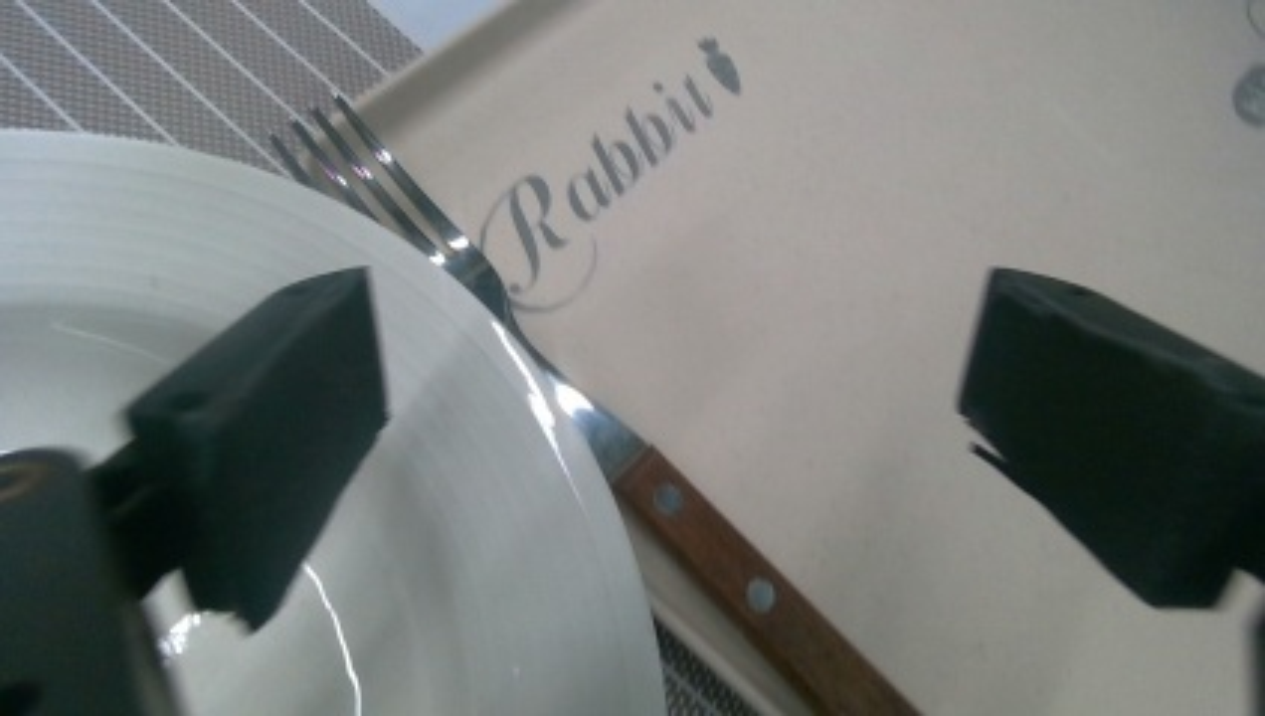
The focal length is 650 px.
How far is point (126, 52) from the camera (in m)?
0.17
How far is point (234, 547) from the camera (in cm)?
6.2
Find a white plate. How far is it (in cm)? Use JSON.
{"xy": [472, 613], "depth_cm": 11.1}
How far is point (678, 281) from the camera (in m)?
0.16
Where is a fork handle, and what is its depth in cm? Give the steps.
Location: (839, 684)
Edges: (737, 624), (783, 578)
Size in pixels = √((783 − 737)² + (624 − 578)²) = 65 px
Physical size ≈ 1.3 cm
Distance from the camera = focal length × physical size ÷ size in pixels = 650 × 1.3 ÷ 65 = 13.0 cm
